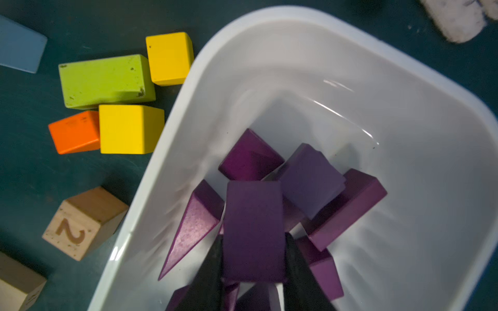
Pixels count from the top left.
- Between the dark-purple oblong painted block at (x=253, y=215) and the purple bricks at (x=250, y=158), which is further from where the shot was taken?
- The purple bricks.
